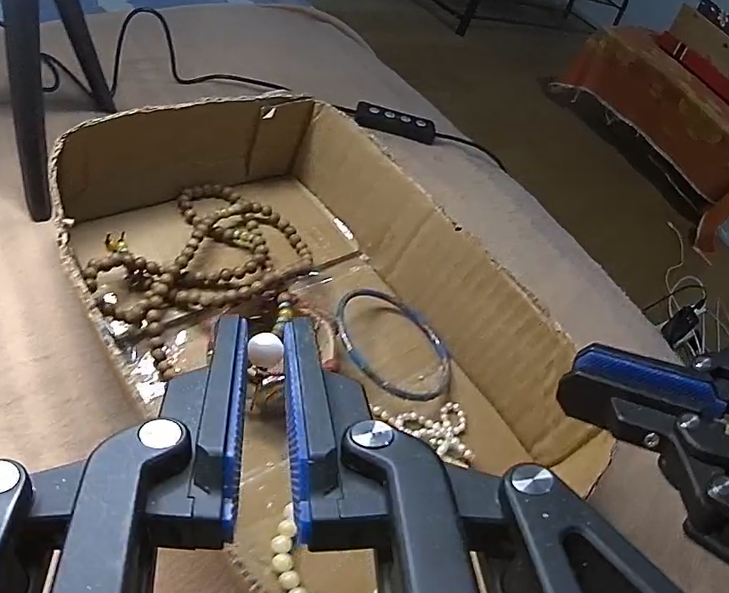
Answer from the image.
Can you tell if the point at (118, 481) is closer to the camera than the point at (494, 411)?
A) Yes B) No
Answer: A)
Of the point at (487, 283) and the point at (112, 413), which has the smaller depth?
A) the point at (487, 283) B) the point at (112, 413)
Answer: B)
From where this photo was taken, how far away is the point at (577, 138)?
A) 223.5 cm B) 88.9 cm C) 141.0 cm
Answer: C)
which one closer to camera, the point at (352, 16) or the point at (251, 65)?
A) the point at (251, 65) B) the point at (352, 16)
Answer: A)
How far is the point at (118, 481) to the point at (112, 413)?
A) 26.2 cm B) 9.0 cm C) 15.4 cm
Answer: C)
